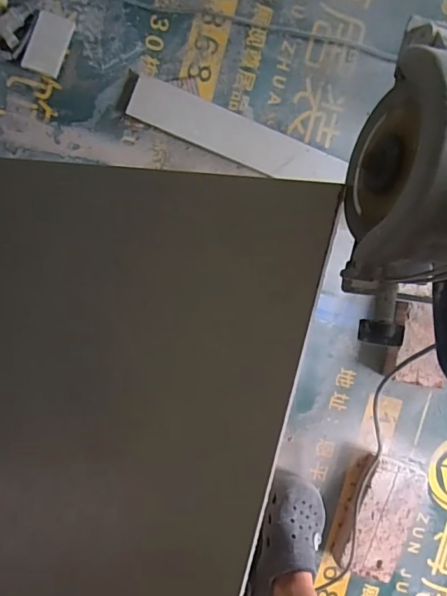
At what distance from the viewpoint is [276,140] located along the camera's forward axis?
2.681ft

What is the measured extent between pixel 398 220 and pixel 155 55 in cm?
70.7

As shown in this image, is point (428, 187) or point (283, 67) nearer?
point (428, 187)

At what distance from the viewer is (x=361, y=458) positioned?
869 mm

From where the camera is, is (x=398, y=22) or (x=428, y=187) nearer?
(x=428, y=187)

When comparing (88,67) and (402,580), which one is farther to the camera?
(402,580)

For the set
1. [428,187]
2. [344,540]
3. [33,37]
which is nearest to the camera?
[428,187]

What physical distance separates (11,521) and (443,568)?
32.90 inches

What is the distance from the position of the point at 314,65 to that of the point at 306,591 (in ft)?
2.960

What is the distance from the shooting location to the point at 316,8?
82.3 cm

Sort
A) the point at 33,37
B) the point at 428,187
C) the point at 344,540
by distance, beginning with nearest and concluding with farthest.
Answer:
the point at 428,187
the point at 33,37
the point at 344,540

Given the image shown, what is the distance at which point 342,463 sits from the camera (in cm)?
87.2

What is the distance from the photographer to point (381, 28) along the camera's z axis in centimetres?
84.0

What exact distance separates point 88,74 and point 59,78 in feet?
0.161

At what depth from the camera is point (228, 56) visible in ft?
2.688

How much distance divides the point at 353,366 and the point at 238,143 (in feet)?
1.521

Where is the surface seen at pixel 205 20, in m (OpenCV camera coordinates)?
(-0.031, -0.485, 0.814)

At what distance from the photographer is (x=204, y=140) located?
81.3 cm

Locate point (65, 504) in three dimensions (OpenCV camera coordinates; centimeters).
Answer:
(-16.4, 21.4, 45.7)

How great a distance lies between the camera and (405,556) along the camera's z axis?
88.5 centimetres

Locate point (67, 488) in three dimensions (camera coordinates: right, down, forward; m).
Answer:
(-0.161, 0.198, 0.458)

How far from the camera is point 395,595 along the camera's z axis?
0.889 metres

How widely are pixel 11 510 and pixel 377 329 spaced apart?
449 millimetres
